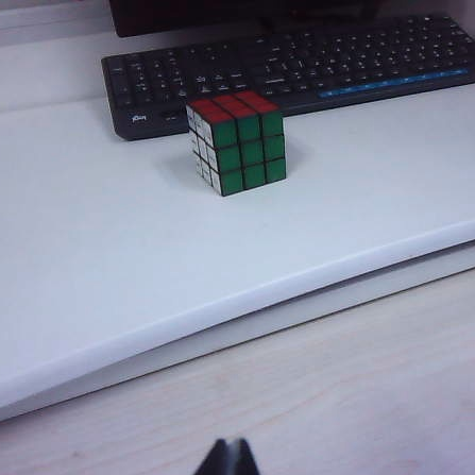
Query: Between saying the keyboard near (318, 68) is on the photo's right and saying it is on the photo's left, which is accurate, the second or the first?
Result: the first
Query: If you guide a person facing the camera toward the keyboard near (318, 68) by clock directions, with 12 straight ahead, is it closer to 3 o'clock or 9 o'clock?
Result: 9 o'clock
